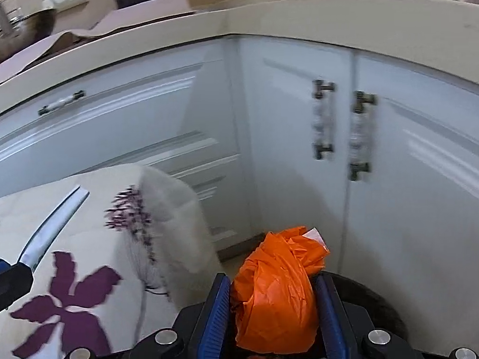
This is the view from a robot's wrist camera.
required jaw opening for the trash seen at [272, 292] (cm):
3.2
